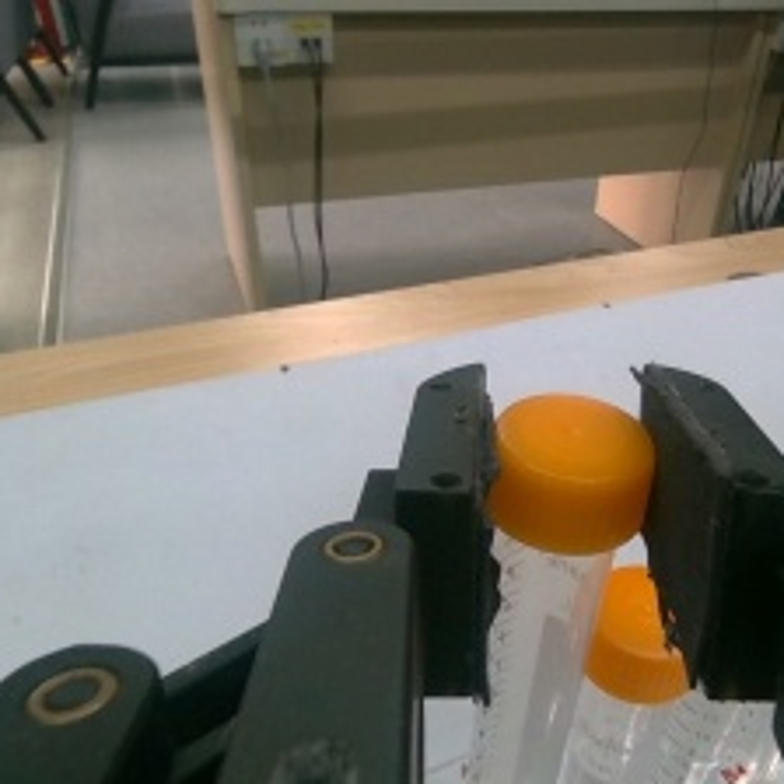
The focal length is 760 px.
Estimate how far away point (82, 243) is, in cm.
219.4
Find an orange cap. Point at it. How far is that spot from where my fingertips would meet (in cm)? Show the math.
Where the fingertips would meet: at (553, 433), depth ~ 11.2 cm
Orange cap: at (572, 484), depth ~ 9.1 cm
Forward = object depth - fingertip depth = 9.1 - 11.2 = -2.1 cm
Right of the fingertips ~ 0.0 cm
Down from the fingertips ~ 0.6 cm
Distance = sqrt(forward**2 + right**2 + down**2) = sqrt((-2.1)**2 + 0.0**2 + 0.6**2) = 2.2 cm
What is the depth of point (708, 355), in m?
0.431
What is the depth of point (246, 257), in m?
1.617
